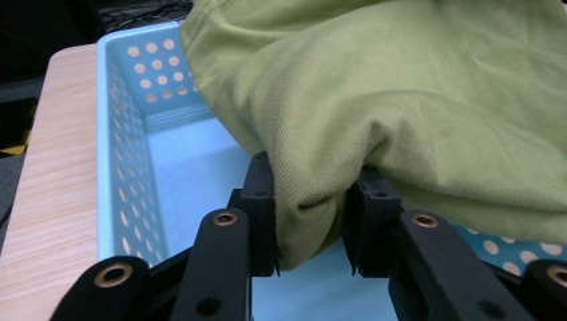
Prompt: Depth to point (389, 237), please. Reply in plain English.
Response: The z-distance from the camera to point (389, 237) is 7.7cm.

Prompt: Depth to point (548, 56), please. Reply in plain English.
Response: The z-distance from the camera to point (548, 56) is 12.8cm.

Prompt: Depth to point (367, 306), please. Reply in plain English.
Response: The z-distance from the camera to point (367, 306) is 17.9cm.

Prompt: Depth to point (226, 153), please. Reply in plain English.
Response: The z-distance from the camera to point (226, 153) is 26.3cm.

